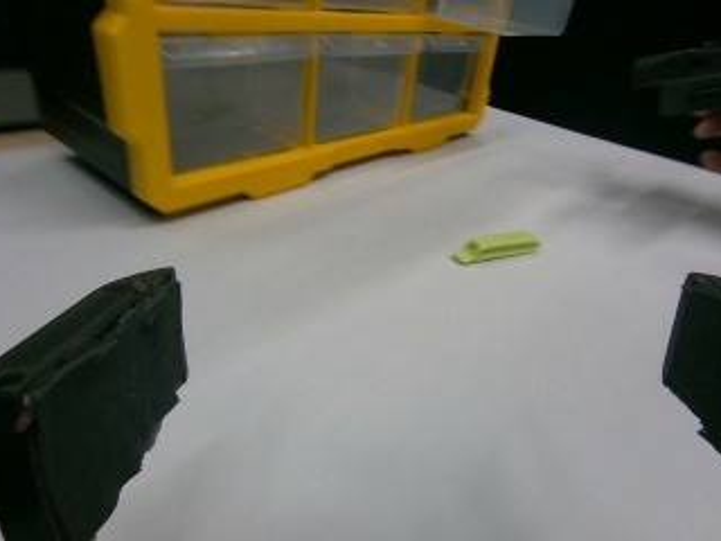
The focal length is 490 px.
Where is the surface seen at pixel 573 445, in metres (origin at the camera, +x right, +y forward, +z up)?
(0.085, 0.192, -0.070)

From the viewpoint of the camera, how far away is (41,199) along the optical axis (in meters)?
0.317

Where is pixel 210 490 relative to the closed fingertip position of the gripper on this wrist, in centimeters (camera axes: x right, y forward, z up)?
(-6.3, 4.9, -6.5)

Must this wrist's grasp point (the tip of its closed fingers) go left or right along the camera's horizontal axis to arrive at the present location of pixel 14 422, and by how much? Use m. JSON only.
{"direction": "left", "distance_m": 0.053}

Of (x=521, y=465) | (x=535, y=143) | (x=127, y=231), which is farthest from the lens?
(x=535, y=143)

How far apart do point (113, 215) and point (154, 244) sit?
0.046 metres

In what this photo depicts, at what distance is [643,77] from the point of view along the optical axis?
1.353 feet

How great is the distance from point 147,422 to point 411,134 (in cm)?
41.5

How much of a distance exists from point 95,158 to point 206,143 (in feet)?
0.242

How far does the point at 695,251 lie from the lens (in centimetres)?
35.8

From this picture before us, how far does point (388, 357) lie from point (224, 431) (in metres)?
0.079

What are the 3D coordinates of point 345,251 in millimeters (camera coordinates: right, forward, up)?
(-9, 304, 12)

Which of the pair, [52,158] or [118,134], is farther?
[52,158]

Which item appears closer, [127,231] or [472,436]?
[472,436]

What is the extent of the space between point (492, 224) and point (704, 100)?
0.550 ft

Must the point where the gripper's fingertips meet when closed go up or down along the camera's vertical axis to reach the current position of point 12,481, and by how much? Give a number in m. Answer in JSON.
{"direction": "down", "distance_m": 0.017}

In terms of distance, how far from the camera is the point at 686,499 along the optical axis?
0.575ft

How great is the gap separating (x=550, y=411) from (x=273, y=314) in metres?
0.135

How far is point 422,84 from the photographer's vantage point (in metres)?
0.461

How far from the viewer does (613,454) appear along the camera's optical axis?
7.48 inches

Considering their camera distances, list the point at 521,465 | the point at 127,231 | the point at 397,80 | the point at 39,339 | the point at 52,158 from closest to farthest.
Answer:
the point at 39,339
the point at 521,465
the point at 127,231
the point at 52,158
the point at 397,80

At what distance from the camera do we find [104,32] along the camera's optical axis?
242mm

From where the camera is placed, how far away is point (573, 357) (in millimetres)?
239

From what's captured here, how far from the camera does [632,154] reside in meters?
0.565

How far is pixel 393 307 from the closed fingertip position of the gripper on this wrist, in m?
0.146

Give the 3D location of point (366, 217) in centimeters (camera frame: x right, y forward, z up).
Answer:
(0.4, 34.8, 3.7)

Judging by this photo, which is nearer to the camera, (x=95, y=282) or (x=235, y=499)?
(x=235, y=499)
